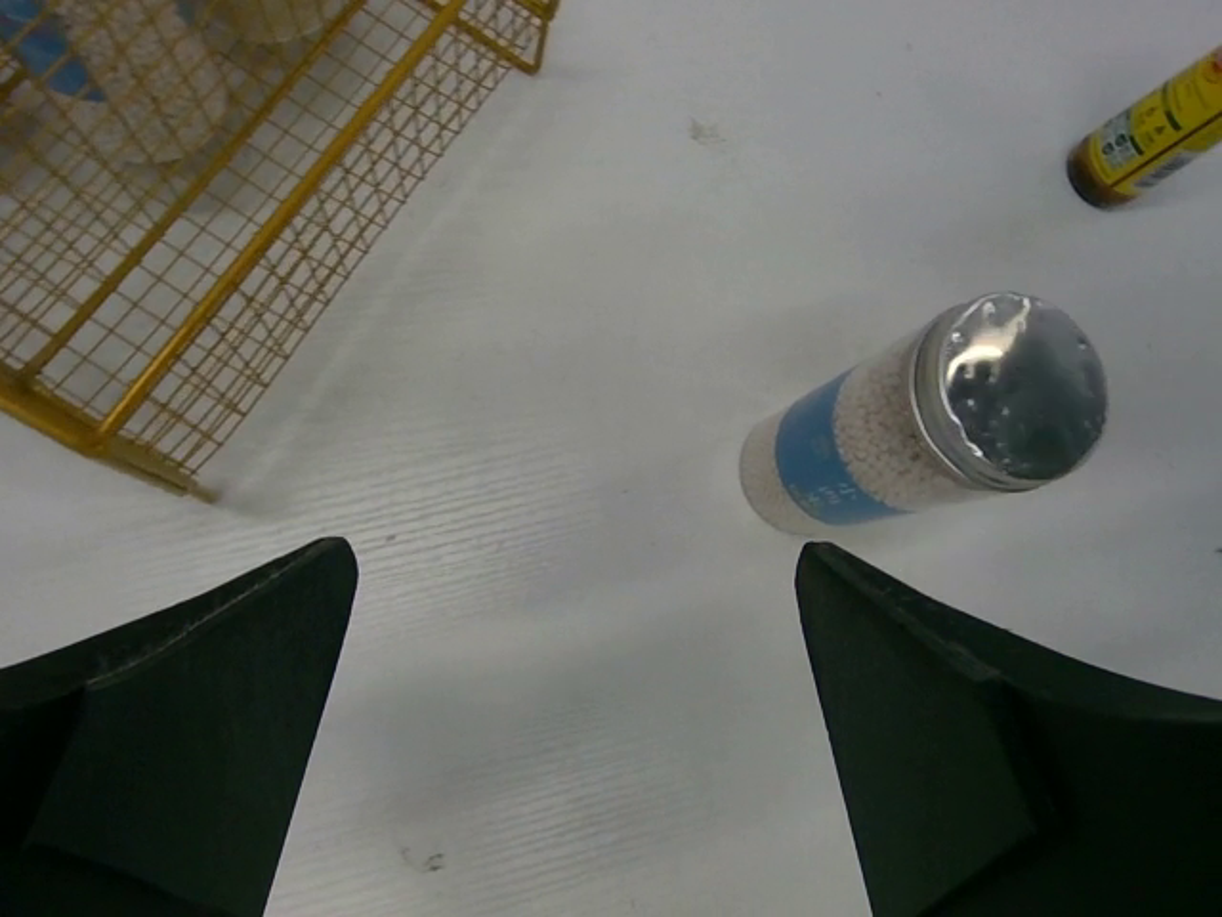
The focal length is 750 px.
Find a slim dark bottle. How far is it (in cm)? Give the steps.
Position in the image: (1152, 138)
Opposite edges: (1136, 101), (1181, 167)
Apparent span = sqrt((1181 - 1136)**2 + (167 - 101)**2) = 80 px
True span ~ 4.1 cm
Distance from the camera = focal length * true span / apparent span = 750 * 4.1 / 80 = 38.4 cm
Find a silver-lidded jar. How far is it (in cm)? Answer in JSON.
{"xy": [917, 411], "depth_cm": 21.1}
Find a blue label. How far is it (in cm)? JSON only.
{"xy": [825, 459], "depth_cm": 26.4}
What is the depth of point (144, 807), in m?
0.08
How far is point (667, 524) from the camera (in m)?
0.33
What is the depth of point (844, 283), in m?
0.37
